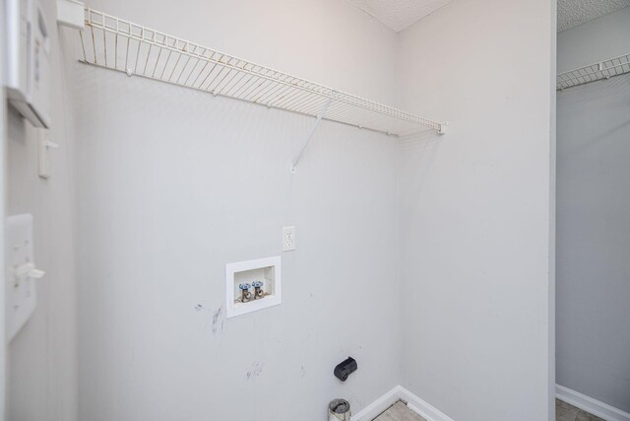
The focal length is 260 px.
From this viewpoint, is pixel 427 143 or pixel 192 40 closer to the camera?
pixel 192 40

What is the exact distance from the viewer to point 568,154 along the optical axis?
6.14ft

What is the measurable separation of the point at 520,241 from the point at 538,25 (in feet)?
3.42

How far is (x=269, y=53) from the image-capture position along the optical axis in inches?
49.0

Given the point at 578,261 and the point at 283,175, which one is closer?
the point at 283,175

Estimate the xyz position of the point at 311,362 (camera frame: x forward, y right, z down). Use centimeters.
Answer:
(142, -2, 84)

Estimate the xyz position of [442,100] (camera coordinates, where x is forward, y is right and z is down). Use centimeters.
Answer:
(161, 80, -69)

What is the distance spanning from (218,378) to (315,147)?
1198 millimetres

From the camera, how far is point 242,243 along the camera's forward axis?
46.4 inches

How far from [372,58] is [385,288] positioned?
1.55 meters

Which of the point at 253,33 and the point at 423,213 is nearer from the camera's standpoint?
the point at 253,33

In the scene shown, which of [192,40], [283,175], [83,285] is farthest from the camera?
[283,175]

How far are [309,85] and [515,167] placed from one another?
1.12 meters

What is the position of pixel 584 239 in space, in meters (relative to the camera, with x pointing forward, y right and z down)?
(1.80, 1.89, 0.20)

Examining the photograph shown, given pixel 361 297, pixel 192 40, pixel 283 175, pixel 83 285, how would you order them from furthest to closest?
1. pixel 361 297
2. pixel 283 175
3. pixel 192 40
4. pixel 83 285

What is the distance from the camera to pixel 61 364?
61cm

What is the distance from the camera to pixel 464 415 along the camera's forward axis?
1535mm

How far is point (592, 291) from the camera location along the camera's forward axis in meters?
1.77

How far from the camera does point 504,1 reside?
1.34m

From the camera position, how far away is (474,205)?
1.48m

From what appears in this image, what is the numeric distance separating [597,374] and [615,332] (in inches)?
13.1

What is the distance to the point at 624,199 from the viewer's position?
1638mm

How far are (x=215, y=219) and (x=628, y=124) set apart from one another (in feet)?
8.33
